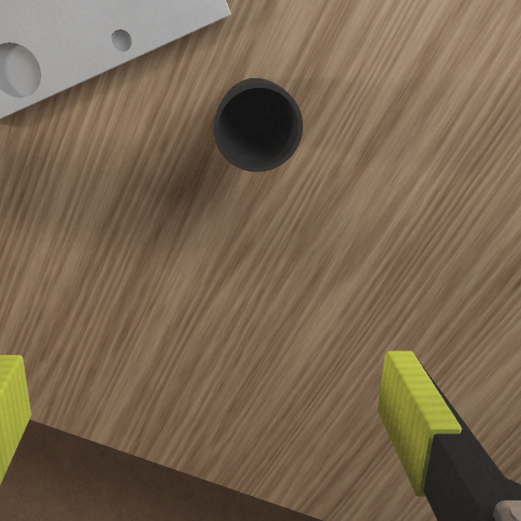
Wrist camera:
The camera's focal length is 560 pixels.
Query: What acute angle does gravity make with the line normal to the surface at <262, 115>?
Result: approximately 0°
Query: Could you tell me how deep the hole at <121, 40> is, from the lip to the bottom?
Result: approximately 0.005 m
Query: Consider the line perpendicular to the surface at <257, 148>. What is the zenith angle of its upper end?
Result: approximately 83°
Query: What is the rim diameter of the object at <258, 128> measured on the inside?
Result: approximately 0.044 m
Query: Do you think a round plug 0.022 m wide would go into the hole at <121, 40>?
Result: no
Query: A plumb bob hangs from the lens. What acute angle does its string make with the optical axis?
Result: approximately 27°
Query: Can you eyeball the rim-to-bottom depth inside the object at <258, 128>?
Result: approximately 0.053 m
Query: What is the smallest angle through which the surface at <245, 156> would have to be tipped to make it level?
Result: approximately 86°
